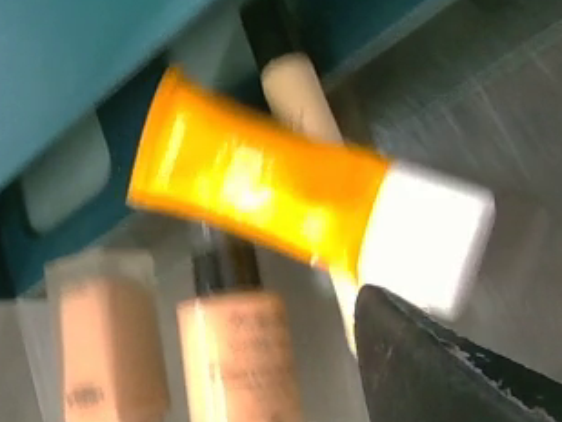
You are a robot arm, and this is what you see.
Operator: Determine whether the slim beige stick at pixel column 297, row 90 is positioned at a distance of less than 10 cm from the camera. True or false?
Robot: False.
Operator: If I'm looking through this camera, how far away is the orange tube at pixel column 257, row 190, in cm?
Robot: 22.2 cm.
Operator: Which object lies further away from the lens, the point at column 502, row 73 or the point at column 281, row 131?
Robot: The point at column 502, row 73.
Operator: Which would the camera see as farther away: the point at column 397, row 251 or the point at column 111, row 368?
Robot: The point at column 111, row 368.
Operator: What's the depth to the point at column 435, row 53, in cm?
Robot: 32.3 cm.
